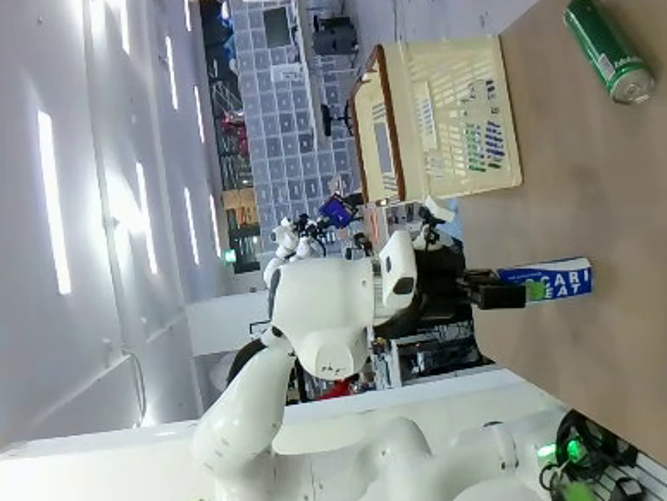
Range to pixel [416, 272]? Close to 0.71 m.
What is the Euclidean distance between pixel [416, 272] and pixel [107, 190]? ~3.98 m
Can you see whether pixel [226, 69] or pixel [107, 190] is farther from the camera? Probably pixel [226, 69].
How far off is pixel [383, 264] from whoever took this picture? The depth is 0.74 m.
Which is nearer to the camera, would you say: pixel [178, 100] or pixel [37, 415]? Pixel [37, 415] is closer to the camera.
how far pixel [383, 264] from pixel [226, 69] I get 6.40 m.
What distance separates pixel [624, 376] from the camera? It's about 0.68 m away.
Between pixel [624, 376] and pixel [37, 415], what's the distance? ~2.67 m
